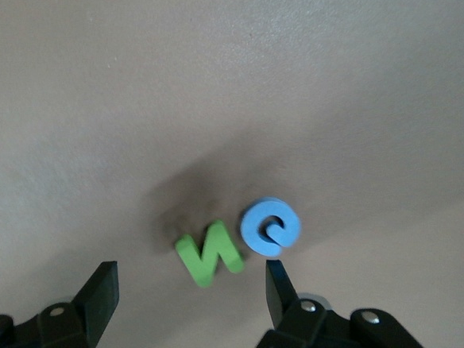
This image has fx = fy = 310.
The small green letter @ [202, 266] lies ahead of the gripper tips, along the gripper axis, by 0.8 centimeters.
